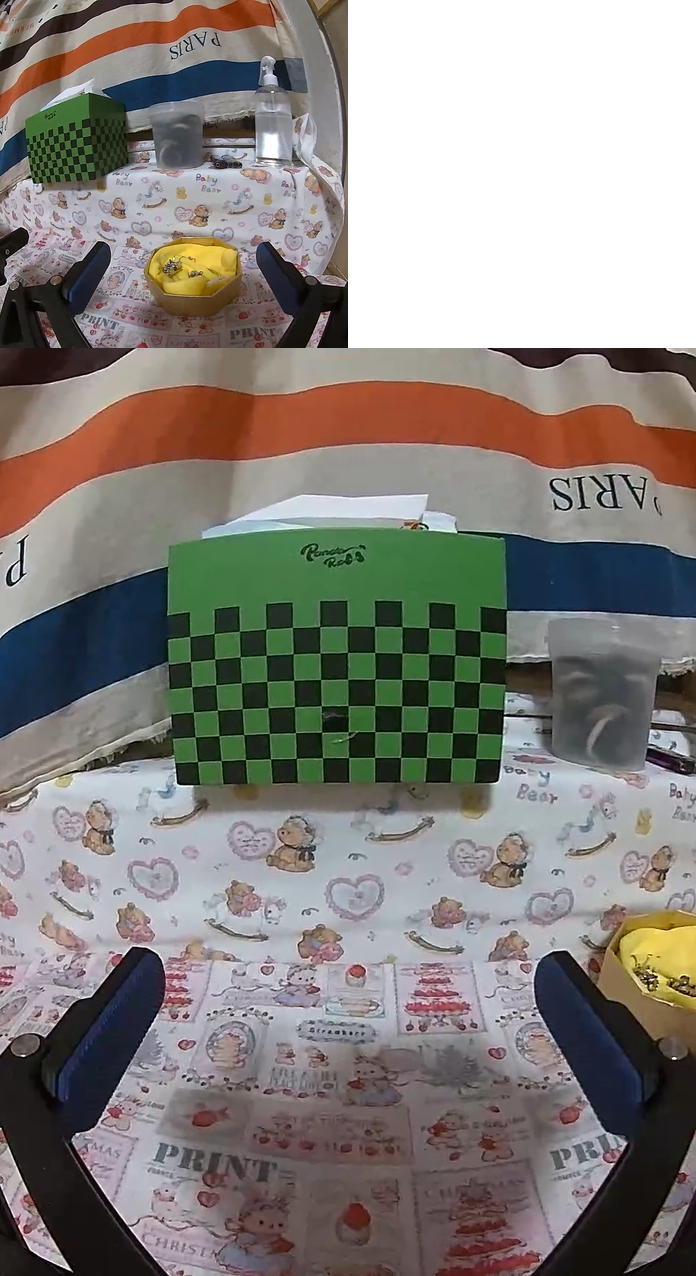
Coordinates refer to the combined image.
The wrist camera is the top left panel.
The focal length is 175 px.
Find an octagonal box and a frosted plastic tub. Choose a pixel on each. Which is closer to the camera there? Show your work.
Octagonal box: at (194, 288), depth ≈ 16.6 cm
Frosted plastic tub: at (177, 135), depth ≈ 25.7 cm
Compare the depths: 16.6 < 25.7
Closer: octagonal box
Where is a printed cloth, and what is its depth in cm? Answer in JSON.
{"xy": [133, 336], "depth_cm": 13.5}
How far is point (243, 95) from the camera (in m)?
0.282
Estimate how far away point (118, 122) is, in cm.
30.2
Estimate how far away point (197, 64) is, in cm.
26.4
